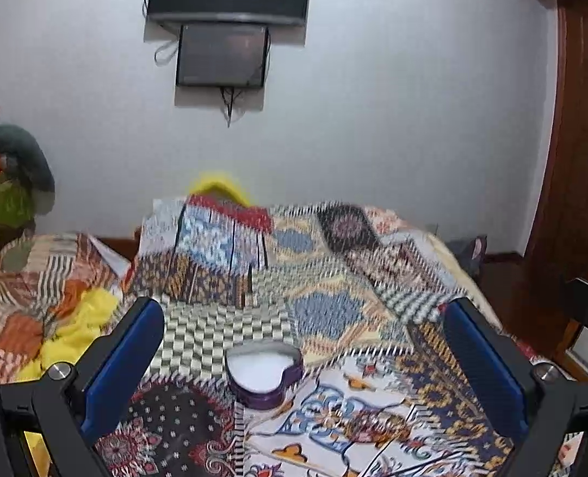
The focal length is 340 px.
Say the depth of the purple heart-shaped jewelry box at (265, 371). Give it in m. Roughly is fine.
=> 0.4
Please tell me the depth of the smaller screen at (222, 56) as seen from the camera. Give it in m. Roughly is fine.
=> 1.3
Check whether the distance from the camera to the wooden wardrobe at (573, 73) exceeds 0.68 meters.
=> Yes.
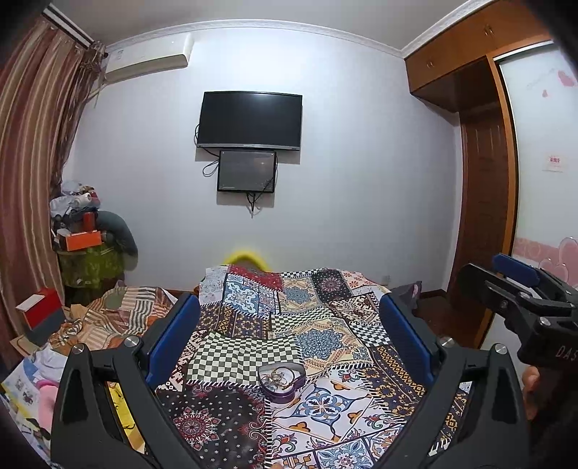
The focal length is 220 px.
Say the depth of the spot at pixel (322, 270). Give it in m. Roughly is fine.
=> 1.1
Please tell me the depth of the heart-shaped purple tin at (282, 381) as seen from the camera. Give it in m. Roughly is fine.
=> 0.4
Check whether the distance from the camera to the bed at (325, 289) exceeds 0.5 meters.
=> Yes.
